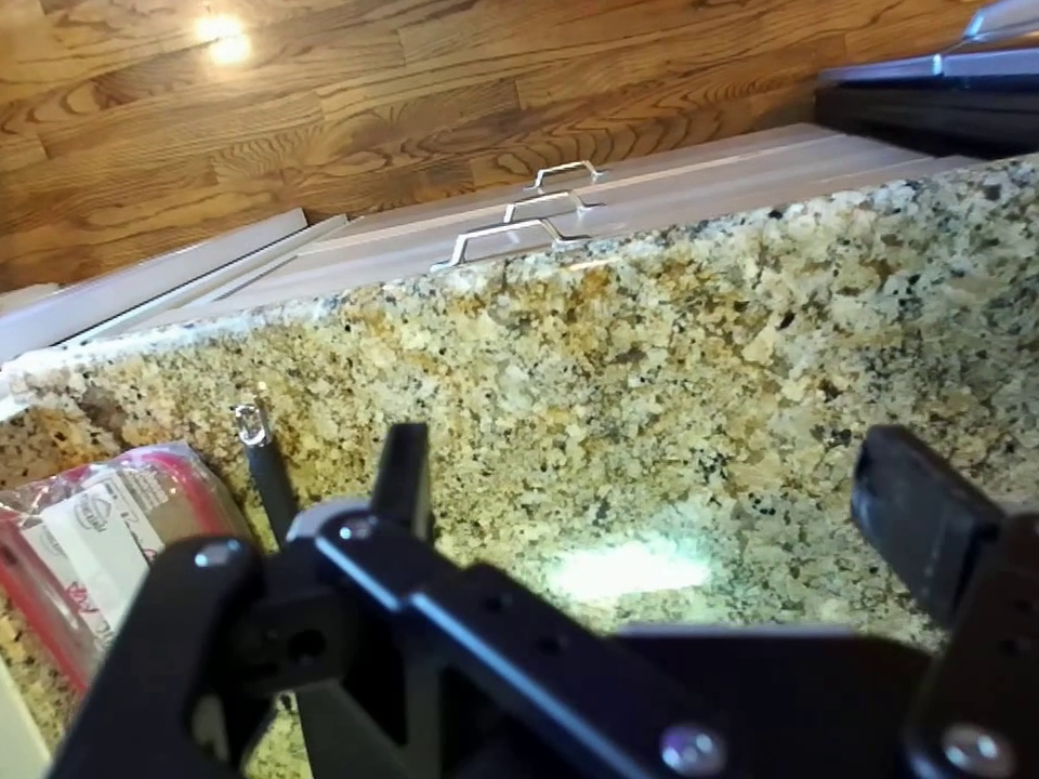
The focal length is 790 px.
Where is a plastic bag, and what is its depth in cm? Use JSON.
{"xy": [106, 531], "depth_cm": 54.5}
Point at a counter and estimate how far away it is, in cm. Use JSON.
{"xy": [722, 325], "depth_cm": 50.4}
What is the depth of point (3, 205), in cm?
162.9
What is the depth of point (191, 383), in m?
0.577
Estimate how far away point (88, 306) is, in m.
0.910
